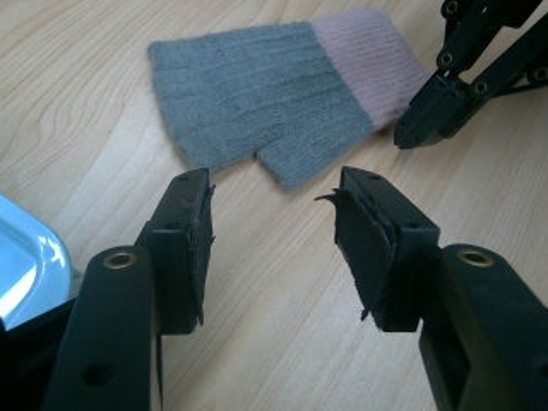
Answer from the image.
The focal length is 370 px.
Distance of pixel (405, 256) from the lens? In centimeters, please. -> 7.9 centimeters.
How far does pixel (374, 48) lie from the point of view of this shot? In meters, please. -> 0.242 meters.
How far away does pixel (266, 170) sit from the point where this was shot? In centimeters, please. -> 20.3 centimeters.
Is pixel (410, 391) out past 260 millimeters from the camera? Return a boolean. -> False
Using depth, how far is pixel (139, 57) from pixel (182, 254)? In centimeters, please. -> 18.0 centimeters.
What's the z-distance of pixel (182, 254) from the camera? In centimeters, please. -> 8.0 centimeters.
